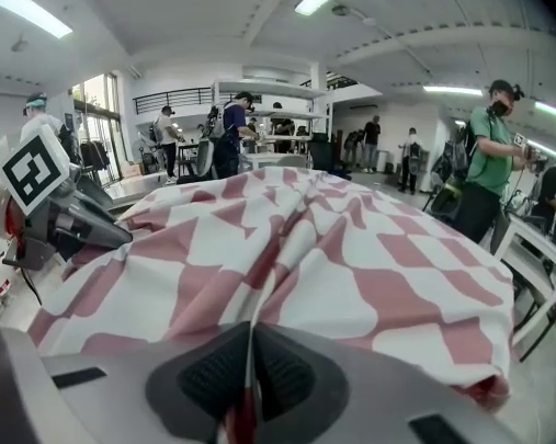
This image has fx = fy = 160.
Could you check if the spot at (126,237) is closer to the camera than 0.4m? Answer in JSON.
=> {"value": true}
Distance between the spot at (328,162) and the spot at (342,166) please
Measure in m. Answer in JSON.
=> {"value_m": 0.35}
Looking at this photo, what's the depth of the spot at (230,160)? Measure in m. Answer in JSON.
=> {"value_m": 1.89}
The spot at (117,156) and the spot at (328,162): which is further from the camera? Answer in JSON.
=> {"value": "spot at (117,156)"}
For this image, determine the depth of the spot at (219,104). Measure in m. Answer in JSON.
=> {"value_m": 1.69}
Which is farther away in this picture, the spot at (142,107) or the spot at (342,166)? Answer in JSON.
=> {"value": "spot at (142,107)"}
